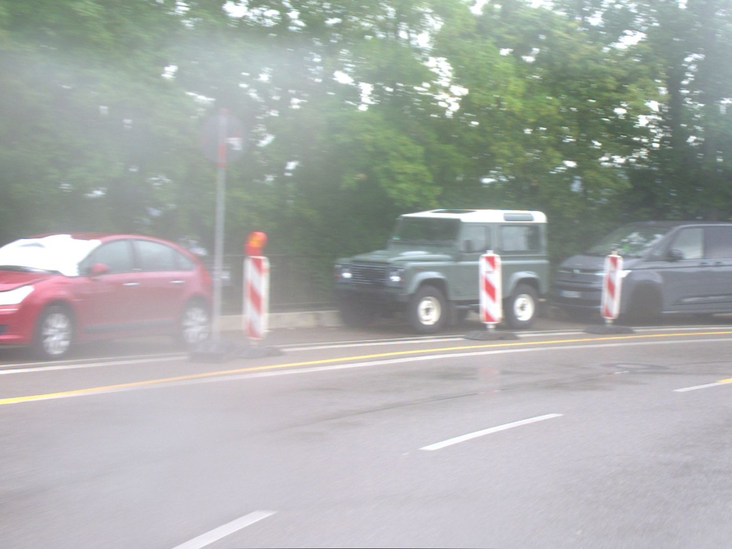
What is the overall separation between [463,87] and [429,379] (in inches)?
640

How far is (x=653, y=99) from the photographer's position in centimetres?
3049

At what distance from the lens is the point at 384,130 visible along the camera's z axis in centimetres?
2702

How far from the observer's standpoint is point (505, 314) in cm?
2380

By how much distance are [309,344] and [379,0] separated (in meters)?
10.1

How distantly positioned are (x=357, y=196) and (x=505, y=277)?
6.93 metres

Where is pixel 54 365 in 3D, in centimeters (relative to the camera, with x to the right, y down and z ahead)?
(-354, 103, 1779)

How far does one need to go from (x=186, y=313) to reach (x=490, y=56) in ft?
37.5

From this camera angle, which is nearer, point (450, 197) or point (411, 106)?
point (450, 197)

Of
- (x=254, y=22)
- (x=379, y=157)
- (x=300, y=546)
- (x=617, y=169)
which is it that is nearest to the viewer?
(x=300, y=546)

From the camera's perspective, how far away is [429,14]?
1172 inches

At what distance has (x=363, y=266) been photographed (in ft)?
82.5

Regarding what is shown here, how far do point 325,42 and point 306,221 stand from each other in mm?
4445

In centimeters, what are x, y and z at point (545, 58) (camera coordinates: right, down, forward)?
(410, -491, 3587)

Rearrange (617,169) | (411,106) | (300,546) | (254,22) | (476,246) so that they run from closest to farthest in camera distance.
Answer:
(300,546) < (476,246) < (411,106) < (254,22) < (617,169)

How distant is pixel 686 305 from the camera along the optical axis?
92.9 feet

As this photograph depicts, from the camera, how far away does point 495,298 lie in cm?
2358

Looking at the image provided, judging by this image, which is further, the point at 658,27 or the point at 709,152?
the point at 658,27

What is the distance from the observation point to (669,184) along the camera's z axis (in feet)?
118

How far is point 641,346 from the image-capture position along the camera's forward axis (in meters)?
23.9

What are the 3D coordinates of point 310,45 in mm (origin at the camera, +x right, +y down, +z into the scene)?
(-1101, -4483, 30959)

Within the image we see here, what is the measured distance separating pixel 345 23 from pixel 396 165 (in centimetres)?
671

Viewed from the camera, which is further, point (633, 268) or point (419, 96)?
point (419, 96)
